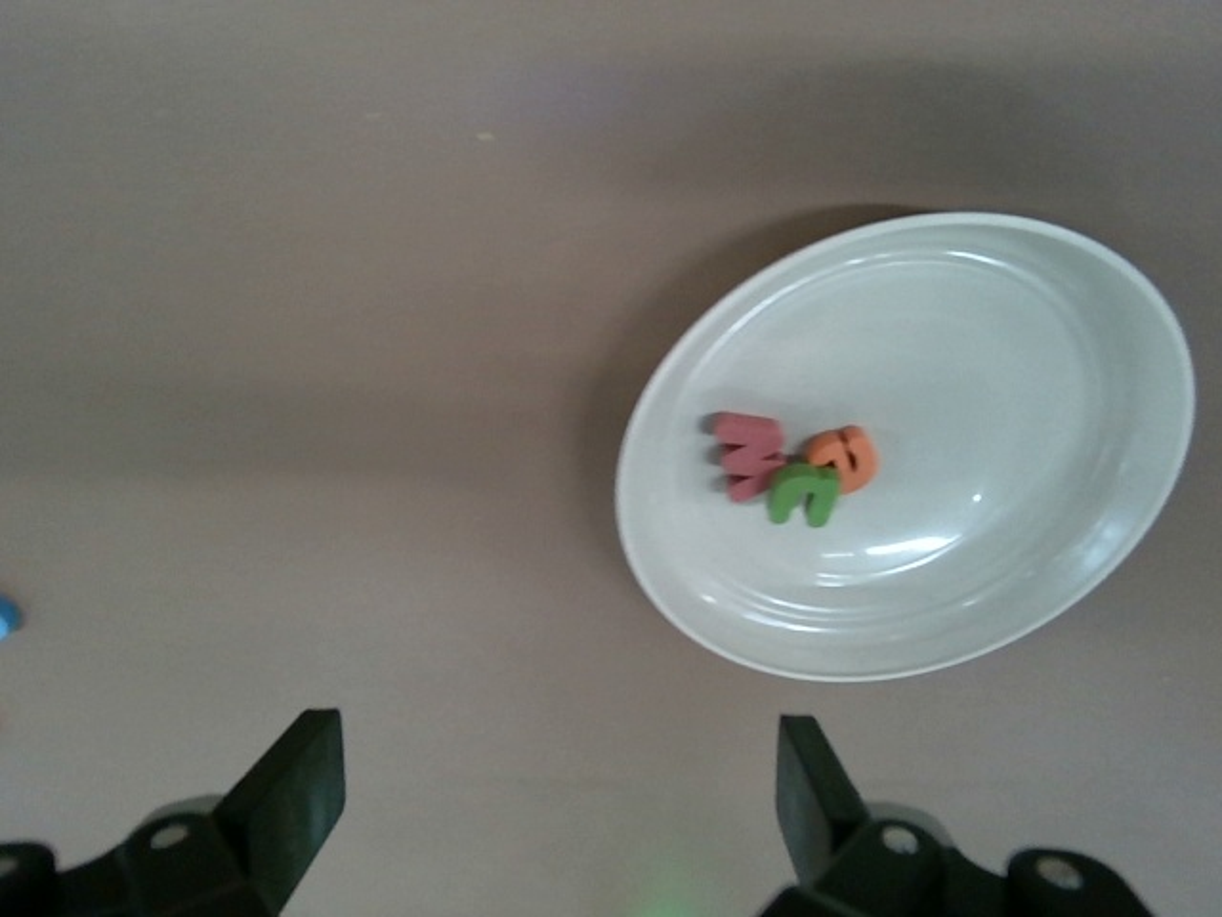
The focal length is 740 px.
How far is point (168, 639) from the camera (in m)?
0.342
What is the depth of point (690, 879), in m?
0.455
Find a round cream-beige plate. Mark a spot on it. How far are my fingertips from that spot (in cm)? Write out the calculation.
Where the fingertips would meet: pixel (567, 730), depth: about 16.4 cm
Round cream-beige plate: pixel (993, 344), depth: about 25.3 cm
Forward = object depth - fingertip depth = 25.3 - 16.4 = 8.9 cm
Right of the fingertips: about 14.1 cm
Down from the fingertips: about -10.0 cm
Total distance = sqrt(forward^2 + right^2 + down^2) = sqrt(8.9^2 + 14.1^2 + (-10.0)^2) = 19.4 cm
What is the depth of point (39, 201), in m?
0.232
